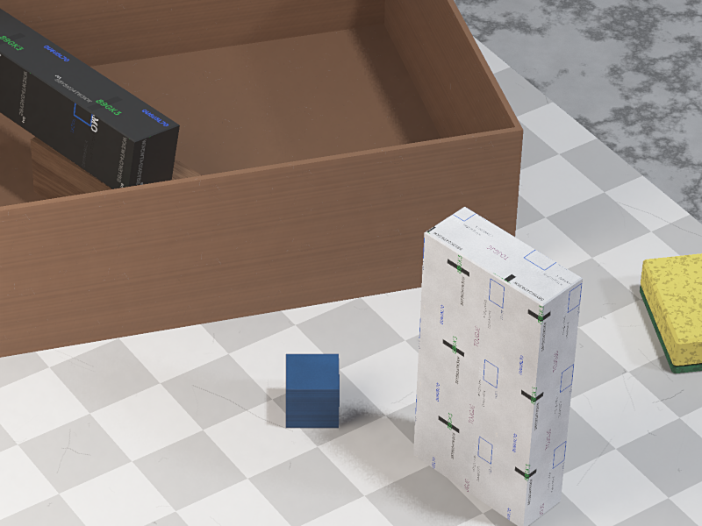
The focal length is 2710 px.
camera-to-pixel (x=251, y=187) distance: 5.6 feet
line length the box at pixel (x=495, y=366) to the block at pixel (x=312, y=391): 0.5 feet
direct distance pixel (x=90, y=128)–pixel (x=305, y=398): 0.8 feet
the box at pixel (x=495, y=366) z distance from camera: 5.2 feet
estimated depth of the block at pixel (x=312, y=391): 5.5 feet
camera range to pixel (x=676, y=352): 5.7 feet
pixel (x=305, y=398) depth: 5.5 feet
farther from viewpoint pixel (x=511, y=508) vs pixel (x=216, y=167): Pixel (x=216, y=167)
